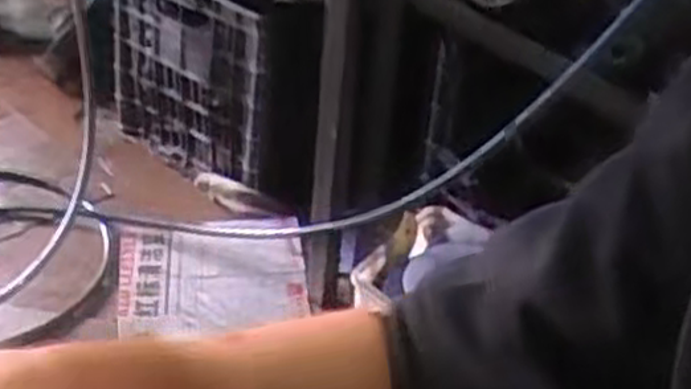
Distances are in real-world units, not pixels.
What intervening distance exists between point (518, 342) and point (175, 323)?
2.652ft

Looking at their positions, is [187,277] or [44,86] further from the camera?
[44,86]

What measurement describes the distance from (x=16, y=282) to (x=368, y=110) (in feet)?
1.565

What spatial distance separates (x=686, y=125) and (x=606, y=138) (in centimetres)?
89.2

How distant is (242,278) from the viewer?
1195 mm

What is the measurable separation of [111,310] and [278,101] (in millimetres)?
340

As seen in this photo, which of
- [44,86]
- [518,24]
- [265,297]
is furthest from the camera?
[44,86]

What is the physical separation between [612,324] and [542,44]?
612 mm

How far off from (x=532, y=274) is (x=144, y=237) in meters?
0.919

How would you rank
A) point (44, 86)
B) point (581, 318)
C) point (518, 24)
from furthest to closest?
1. point (44, 86)
2. point (518, 24)
3. point (581, 318)

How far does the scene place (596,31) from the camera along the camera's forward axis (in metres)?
0.889

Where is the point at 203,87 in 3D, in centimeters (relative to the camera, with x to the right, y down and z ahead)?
(-18.6, -13.9, 130.6)

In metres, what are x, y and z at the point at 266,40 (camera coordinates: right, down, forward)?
(-0.097, -0.188, 1.238)

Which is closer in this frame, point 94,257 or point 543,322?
point 543,322

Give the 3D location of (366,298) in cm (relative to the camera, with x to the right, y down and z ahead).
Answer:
(2.2, 11.6, 112.4)

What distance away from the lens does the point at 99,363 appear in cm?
32.5

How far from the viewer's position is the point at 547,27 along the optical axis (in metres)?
0.937

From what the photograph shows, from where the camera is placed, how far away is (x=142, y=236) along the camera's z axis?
4.065ft

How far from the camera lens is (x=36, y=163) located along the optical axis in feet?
4.455

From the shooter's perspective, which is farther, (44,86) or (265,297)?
(44,86)

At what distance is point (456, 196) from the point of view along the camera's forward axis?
120.7 centimetres

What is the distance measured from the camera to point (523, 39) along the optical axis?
92.5 centimetres

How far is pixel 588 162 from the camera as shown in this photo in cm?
123.1
